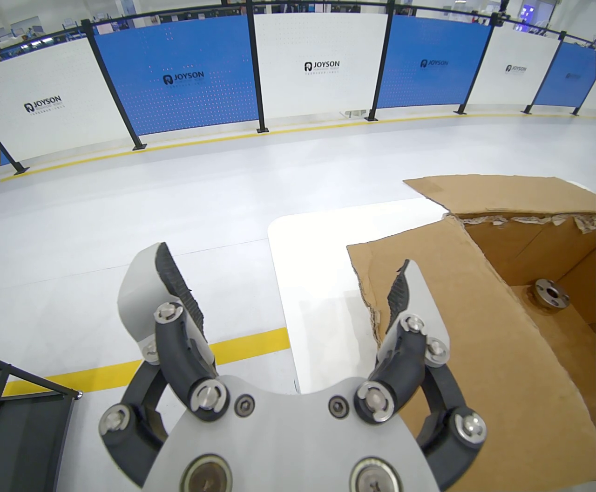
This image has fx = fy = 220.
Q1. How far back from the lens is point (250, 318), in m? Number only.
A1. 1.06

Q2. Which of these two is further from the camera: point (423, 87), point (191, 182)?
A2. point (423, 87)

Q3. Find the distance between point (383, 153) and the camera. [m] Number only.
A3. 2.20

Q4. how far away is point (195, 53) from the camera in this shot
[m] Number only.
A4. 2.02

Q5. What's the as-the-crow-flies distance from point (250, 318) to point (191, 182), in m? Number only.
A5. 1.41

